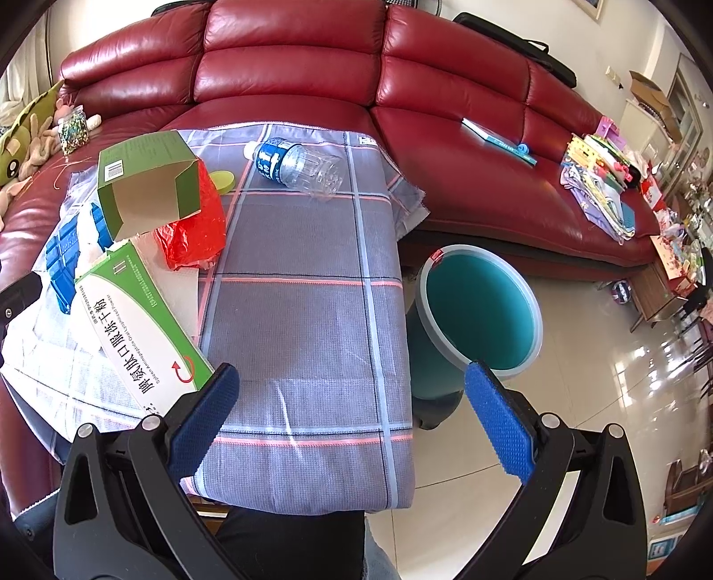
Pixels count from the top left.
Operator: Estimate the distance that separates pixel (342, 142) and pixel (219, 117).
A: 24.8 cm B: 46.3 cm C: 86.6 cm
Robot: B: 46.3 cm
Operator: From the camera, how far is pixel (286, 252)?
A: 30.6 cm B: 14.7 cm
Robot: A: 30.6 cm
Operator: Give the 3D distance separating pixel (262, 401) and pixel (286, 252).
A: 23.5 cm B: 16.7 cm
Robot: B: 16.7 cm
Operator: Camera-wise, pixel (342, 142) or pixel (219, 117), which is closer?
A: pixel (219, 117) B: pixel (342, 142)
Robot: B: pixel (342, 142)
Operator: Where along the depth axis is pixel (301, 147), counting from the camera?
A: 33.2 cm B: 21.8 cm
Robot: A: 33.2 cm
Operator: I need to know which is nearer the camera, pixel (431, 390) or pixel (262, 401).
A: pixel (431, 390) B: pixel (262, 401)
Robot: B: pixel (262, 401)
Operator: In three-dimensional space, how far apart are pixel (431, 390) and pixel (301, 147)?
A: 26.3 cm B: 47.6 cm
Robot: B: 47.6 cm
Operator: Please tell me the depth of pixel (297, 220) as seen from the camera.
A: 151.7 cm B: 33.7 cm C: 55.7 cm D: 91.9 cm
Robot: B: 33.7 cm
